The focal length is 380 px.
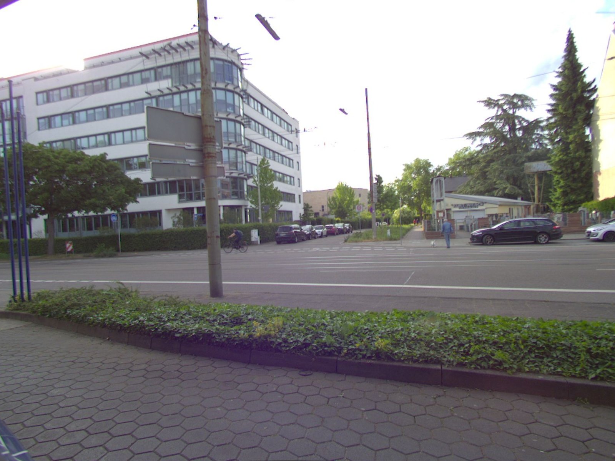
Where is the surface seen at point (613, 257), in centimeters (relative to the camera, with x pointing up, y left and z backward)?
(-90, -1057, -1371)

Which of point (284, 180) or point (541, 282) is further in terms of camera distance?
point (284, 180)

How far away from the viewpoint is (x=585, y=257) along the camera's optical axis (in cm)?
1397

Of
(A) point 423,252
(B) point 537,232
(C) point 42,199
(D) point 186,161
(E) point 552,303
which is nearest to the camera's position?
(E) point 552,303

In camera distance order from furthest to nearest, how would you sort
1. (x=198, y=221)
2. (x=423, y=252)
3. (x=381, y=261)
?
(x=198, y=221) > (x=423, y=252) > (x=381, y=261)

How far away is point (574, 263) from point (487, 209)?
102ft

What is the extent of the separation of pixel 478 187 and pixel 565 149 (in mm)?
32937

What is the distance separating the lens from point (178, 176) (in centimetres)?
891

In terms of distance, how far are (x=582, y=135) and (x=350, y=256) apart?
1267 inches

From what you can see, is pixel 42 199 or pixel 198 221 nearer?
pixel 42 199

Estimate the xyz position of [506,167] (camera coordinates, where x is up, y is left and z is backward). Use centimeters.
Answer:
(1137, -3659, -7237)

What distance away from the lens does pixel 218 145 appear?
9751 mm

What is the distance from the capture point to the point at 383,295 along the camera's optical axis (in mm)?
9336

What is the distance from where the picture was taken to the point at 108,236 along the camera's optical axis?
41511 millimetres

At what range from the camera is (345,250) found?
24476 millimetres

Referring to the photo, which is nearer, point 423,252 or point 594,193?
point 423,252

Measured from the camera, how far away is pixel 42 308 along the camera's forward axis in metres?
6.88

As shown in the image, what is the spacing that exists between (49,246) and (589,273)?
1644 inches

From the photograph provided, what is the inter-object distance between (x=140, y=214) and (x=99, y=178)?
1230 cm

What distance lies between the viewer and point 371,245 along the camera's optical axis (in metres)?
28.0

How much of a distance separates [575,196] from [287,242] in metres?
29.6

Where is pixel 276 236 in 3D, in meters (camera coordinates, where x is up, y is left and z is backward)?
(-0.50, 2.77, -33.84)

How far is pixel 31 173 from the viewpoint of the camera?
3316 centimetres
